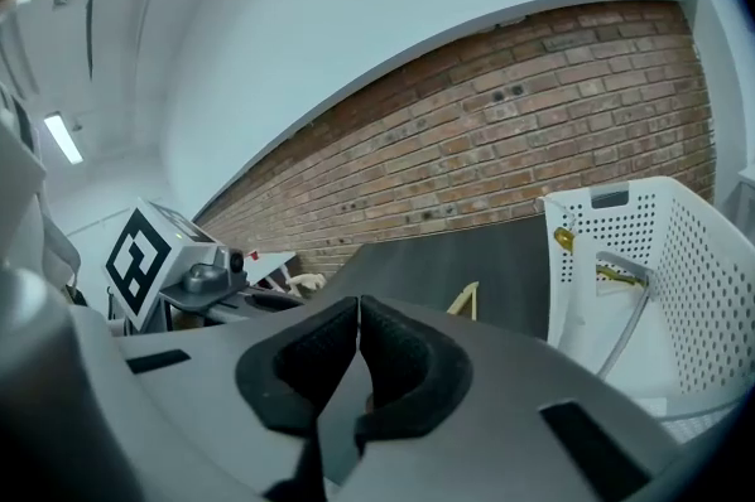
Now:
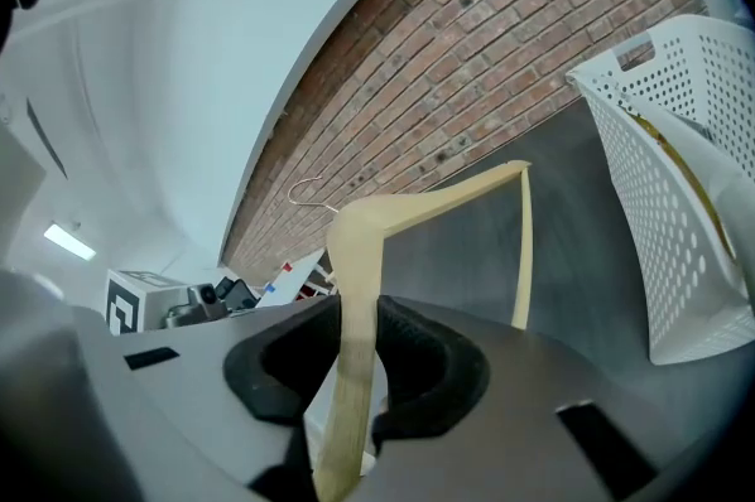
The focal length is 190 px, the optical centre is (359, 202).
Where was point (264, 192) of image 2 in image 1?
[263, 180]
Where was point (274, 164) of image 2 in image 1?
[283, 161]
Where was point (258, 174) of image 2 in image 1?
[264, 163]
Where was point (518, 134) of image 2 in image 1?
[498, 221]
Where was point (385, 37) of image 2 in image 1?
[420, 100]
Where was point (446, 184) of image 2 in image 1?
[422, 240]
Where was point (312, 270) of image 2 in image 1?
[277, 268]
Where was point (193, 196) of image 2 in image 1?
[197, 153]
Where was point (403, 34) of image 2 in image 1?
[435, 104]
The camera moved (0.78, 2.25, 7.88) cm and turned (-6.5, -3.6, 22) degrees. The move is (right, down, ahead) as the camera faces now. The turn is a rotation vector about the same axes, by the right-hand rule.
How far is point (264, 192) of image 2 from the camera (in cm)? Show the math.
In image 1: (263, 180)
Lens distortion: small
Corrected for the turn = (263, 180) rotated by (6.5, 3.6, -22) degrees = (271, 194)
Disparity in x = 271 - 264 = 7 px, too small to triangulate
Depth: about 121.7 cm
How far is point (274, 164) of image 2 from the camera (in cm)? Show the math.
In image 1: (283, 161)
Lens distortion: small
Corrected for the turn = (283, 161) rotated by (6.5, 3.6, -22) degrees = (281, 169)
Disparity in x = 281 - 274 = 7 px, too small to triangulate
Depth: about 102.2 cm
